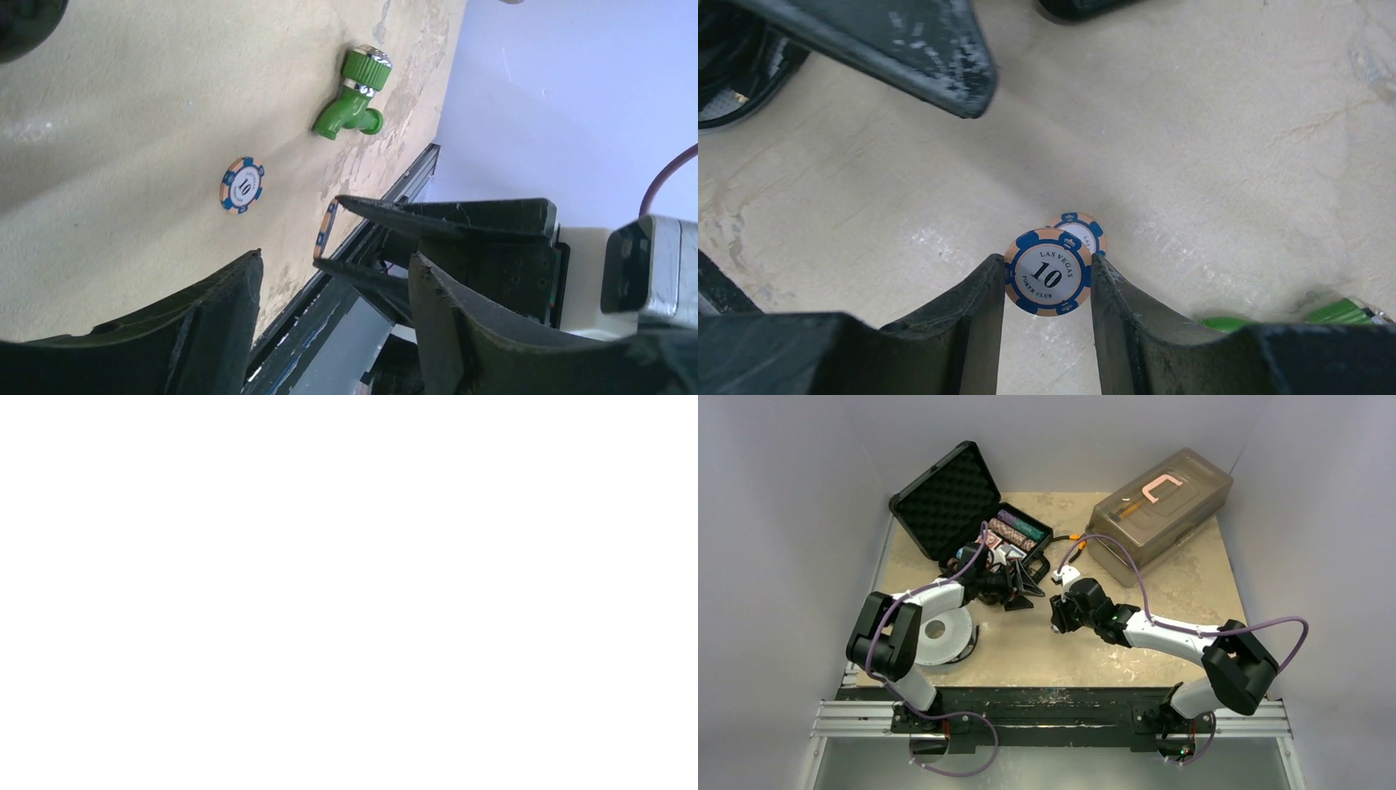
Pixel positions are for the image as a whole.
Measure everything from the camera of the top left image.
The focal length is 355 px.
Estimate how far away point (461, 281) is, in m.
0.217
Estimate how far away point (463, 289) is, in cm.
10.3
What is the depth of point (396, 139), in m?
0.515
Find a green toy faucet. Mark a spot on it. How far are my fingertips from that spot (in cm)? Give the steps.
Where the fingertips would meet: pixel (335, 258), depth ~ 14.8 cm
Green toy faucet: pixel (354, 103), depth ~ 30.2 cm
Ahead = object depth - fingertip depth = 30.2 - 14.8 = 15.4 cm
Right of the fingertips ~ 0.8 cm
Down from the fingertips ~ -10.7 cm
Total distance = sqrt(ahead**2 + right**2 + down**2) = sqrt(15.4**2 + 0.8**2 + (-10.7)**2) = 18.8 cm
